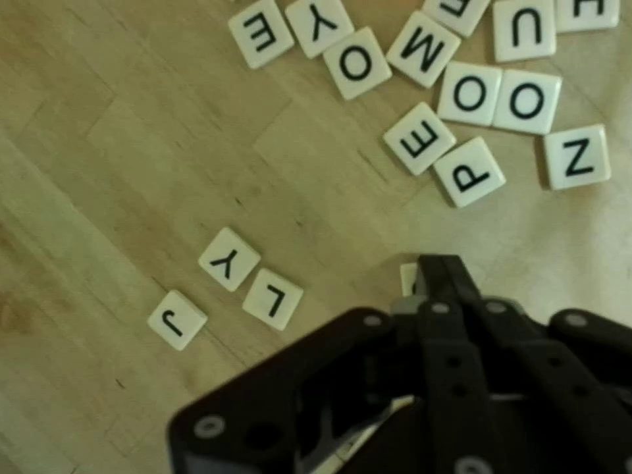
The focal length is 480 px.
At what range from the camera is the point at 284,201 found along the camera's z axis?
184mm

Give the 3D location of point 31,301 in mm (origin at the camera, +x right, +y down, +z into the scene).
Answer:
(-122, 28, 216)

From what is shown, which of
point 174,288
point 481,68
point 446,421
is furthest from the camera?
point 174,288

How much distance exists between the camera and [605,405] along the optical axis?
8.0 cm

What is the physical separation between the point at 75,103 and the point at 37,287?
0.262 ft

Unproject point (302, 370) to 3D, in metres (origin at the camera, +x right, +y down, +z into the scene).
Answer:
(-0.003, 0.028, 0.101)

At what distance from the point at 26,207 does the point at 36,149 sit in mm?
24

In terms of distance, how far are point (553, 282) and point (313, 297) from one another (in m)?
0.088

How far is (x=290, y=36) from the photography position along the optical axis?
170 millimetres

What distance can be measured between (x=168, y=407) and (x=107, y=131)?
0.116 metres

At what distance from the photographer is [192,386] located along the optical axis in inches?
8.11

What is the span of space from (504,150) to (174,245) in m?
0.130

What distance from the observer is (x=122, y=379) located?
0.213 meters

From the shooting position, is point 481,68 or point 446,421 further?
point 481,68

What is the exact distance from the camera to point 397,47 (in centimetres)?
16.2

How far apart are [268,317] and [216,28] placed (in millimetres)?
109

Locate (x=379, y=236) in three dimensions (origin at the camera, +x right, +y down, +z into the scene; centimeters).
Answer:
(2.4, 0.0, 17.8)

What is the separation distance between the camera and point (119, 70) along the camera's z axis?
7.49 inches

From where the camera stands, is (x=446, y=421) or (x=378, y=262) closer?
(x=446, y=421)

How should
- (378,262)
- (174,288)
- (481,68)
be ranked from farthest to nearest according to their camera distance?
(174,288)
(378,262)
(481,68)

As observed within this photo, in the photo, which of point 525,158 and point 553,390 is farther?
point 525,158

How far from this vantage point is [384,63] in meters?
0.164

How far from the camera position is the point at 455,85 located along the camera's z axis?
0.524 ft
